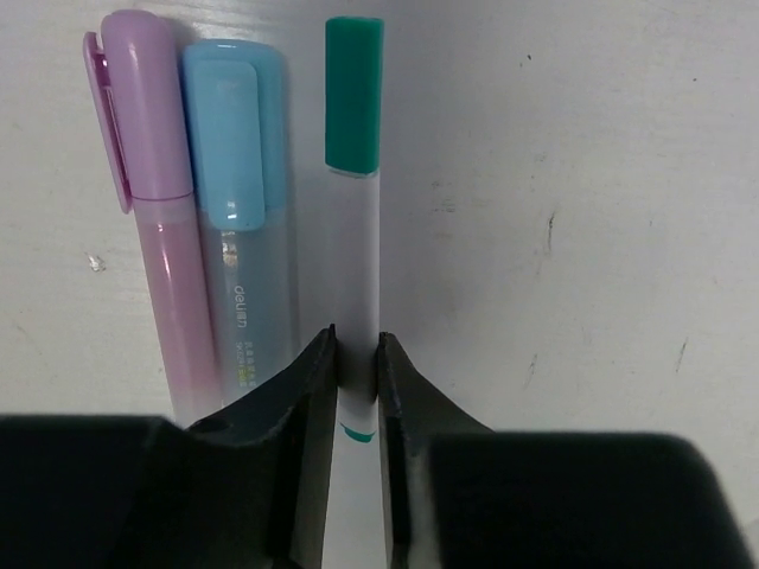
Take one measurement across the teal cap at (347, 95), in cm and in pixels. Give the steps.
Actual size ≈ 1.2 cm
Opposite edges: (326, 95), (379, 96)
Apparent size = √((379 − 326)² + (96 − 95)²) = 53 px
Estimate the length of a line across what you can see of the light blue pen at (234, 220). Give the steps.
Actual size ≈ 2.4 cm
Opposite edges: (200, 222), (286, 219)
Apparent size = √((286 − 200)² + (222 − 219)²) = 86 px
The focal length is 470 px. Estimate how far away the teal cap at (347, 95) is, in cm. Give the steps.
Depth = focal length × actual size ÷ apparent size = 470 × 1.2 ÷ 53 = 10.6 cm
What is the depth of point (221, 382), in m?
0.149
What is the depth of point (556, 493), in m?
0.031
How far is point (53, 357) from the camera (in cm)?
15.0
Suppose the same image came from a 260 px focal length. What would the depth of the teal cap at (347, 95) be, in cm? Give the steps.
Depth = focal length × actual size ÷ apparent size = 260 × 1.2 ÷ 53 = 5.9 cm
